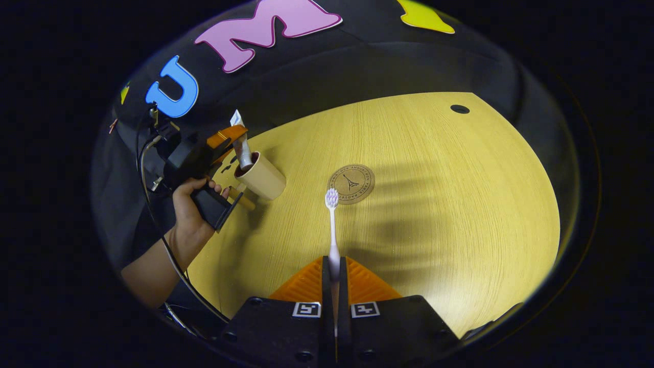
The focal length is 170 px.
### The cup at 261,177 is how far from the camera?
The cup at 261,177 sits about 31.5 centimeters away.

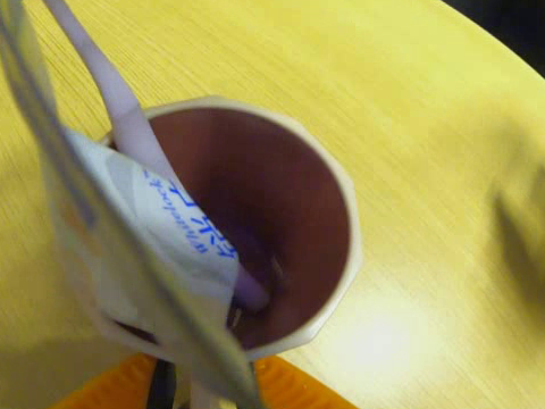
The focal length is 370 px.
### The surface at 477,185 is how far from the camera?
The surface at 477,185 sits about 23.7 centimeters away.

